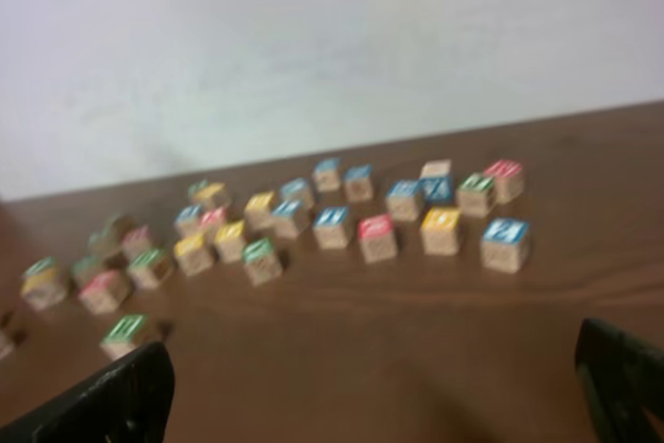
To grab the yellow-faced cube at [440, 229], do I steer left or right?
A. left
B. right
B. right
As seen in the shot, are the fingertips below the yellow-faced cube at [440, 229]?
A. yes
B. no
A. yes
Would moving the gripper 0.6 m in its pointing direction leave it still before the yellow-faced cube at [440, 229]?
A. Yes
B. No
B. No
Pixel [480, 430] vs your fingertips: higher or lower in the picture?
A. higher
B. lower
B. lower
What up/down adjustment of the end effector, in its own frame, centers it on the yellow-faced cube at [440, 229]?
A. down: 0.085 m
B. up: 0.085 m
A. down: 0.085 m
